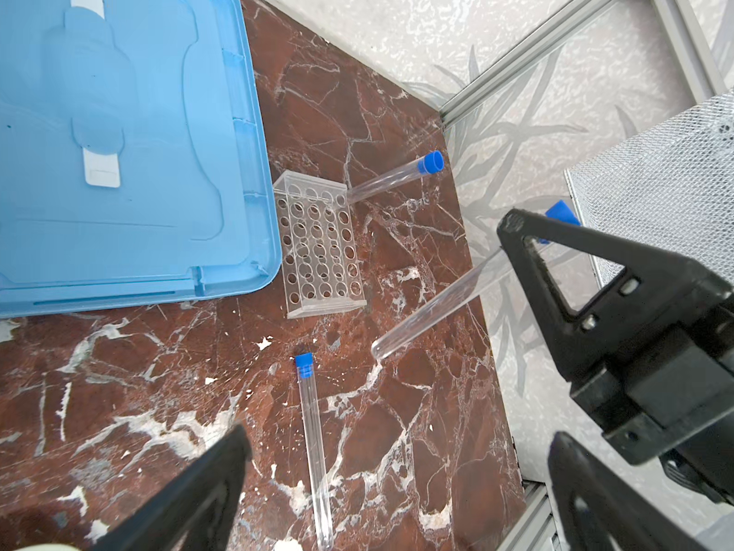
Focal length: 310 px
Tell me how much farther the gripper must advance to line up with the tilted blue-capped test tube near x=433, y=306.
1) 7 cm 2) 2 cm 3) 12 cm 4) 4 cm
3
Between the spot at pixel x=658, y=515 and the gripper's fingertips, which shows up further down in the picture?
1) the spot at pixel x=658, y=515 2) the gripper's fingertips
1
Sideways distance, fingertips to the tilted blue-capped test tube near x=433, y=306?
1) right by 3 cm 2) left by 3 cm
1
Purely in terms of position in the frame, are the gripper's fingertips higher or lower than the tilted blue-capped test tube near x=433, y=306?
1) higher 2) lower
2
